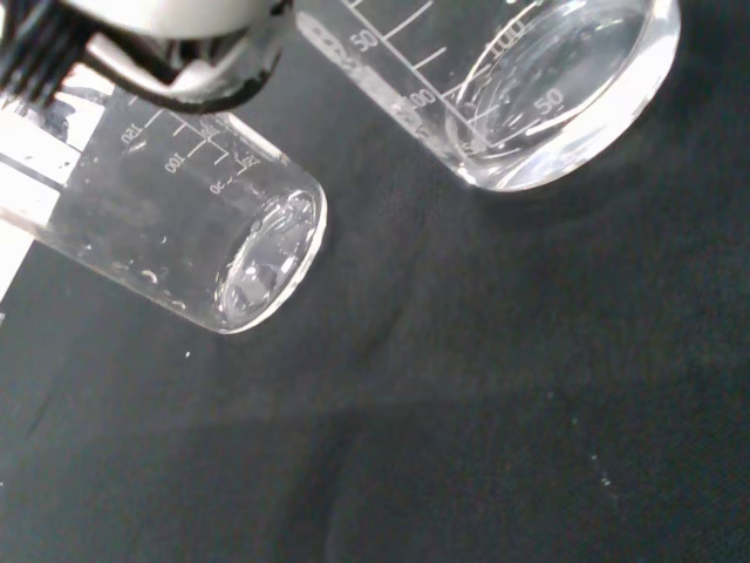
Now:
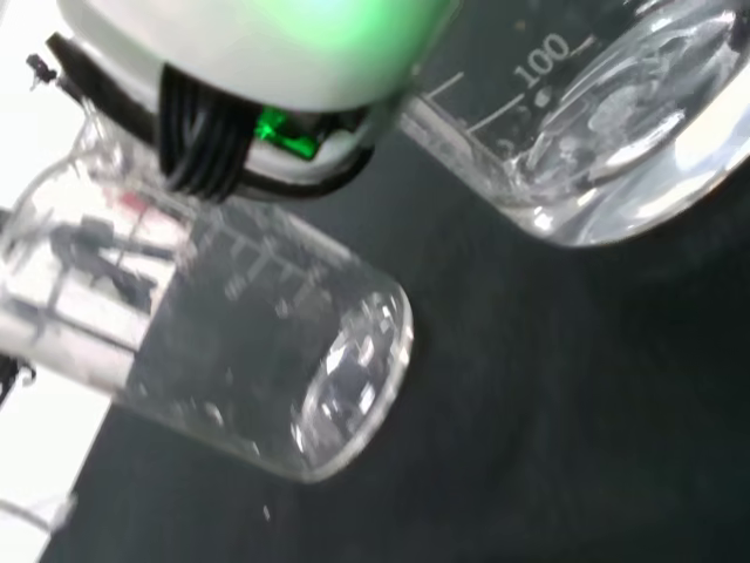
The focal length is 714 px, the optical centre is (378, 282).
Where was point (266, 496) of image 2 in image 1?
[188, 343]
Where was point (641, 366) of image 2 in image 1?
[482, 286]
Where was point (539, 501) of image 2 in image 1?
[393, 374]
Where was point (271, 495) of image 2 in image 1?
[192, 341]
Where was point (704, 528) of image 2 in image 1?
[491, 406]
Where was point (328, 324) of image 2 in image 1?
[255, 207]
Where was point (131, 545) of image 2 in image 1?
[62, 367]
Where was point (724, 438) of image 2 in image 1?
[518, 347]
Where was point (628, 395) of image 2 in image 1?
[468, 307]
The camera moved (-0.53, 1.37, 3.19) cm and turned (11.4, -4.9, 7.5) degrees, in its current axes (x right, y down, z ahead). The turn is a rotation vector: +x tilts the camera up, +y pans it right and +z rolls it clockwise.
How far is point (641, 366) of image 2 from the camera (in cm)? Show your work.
Same point in image 1: (482, 286)
Lens distortion: small
Corrected for the turn = (482, 286) rotated by (-11.4, 4.9, -7.5) degrees = (557, 413)
Shift in x = 557 - 641 = -84 px
Pixels from centre = 557 - 378 = 179 px
Depth = (focal length * move right - pixels from centre * move ahead) / shift = (714 * (-0.53) - 179 * 3.19) / (-84) = (-378.42 - 571.01) / (-84) = -949.43 / (-84) = 11.3 cm
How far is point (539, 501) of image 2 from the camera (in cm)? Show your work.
Same point in image 1: (393, 374)
Lens distortion: small
Corrected for the turn = (393, 374) rotated by (-11.4, 4.9, -7.5) degrees = (479, 518)
Shift in x = 479 - 539 = -60 px
Pixels from centre = 479 - 378 = 101 px
Depth = (focal length * move right - pixels from centre * move ahead) / shift = (714 * (-0.53) - 101 * 3.19) / (-60) = (-378.42 - 322.19) / (-60) = -700.61 / (-60) = 11.7 cm
